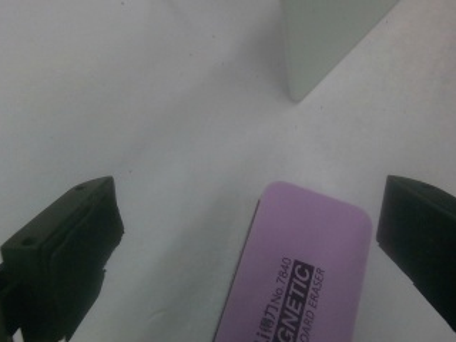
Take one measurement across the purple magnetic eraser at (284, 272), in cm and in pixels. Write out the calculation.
Real size ≈ 5.1 cm
Endpoints: (240, 258), (358, 298)
Apparent size = √((358 - 240)² + (298 - 258)²) = 125 px
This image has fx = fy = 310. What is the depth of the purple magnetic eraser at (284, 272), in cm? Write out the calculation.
Distance from the camera = focal length · real size / apparent size = 310 · 5.1 / 125 = 12.6 cm
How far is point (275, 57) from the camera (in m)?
0.201
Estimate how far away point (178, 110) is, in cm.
18.7
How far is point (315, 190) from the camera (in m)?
0.172
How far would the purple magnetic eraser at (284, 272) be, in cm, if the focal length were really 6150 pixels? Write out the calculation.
Distance from the camera = focal length · real size / apparent size = 6150 · 5.1 / 125 = 250.9 cm
